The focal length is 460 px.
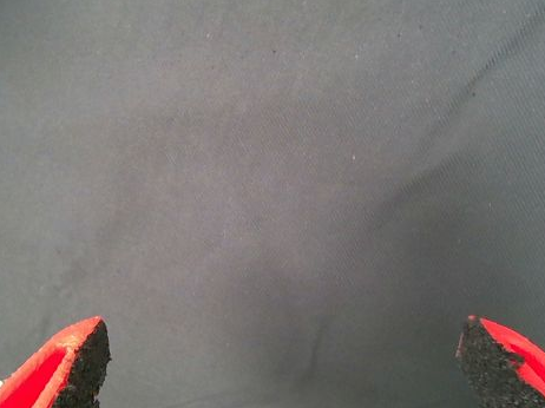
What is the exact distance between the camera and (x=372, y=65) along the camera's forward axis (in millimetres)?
166

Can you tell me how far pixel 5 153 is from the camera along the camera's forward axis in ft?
0.625

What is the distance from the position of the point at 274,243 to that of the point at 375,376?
7.0 centimetres

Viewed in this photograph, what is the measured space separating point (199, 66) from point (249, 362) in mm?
123

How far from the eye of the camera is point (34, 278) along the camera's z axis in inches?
7.86

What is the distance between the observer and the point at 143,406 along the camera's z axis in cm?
20.4

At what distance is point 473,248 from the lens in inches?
6.78

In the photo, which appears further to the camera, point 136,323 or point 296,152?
point 136,323

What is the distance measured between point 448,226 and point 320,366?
0.077 meters

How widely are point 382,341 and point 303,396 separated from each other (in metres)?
0.042

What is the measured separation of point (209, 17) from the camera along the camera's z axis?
17.0cm

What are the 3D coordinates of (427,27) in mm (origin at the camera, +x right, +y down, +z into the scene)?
(53, -60, 162)

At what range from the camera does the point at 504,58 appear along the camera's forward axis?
0.160 meters

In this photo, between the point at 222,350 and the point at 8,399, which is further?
the point at 222,350

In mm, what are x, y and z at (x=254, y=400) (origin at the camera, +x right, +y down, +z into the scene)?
(-8, 87, 196)

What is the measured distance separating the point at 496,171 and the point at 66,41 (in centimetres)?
17.0

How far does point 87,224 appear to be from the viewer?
0.191 metres

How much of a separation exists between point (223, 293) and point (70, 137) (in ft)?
0.298

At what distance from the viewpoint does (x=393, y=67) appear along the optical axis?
16.5 centimetres

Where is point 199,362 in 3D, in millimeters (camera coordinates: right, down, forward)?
(-32, 70, 196)

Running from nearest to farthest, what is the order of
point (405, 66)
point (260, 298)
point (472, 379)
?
point (472, 379), point (405, 66), point (260, 298)

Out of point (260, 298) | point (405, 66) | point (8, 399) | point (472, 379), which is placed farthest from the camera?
point (260, 298)

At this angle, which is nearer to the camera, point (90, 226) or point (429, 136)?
point (429, 136)
